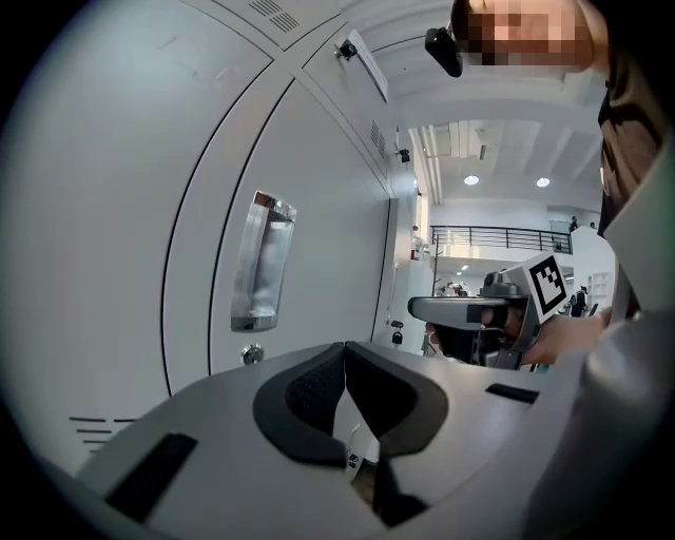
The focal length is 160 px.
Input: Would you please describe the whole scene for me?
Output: A wide, round-edged view shows a gripper with dark jaws in front of light grey cabinet doors. On the right, a person whose face is pixelated holds a grey device with a black-and-white square marker on it. Behind them is a bright, white indoor space with ceiling lights and a dark railing on an upper level.
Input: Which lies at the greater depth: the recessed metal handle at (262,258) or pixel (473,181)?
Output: pixel (473,181)
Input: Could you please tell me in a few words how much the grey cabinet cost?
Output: Sorry, the photo can't show that.
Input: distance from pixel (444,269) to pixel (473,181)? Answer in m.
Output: around 3.17 m
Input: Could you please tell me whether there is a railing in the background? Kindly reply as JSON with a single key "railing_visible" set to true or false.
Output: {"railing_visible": true}
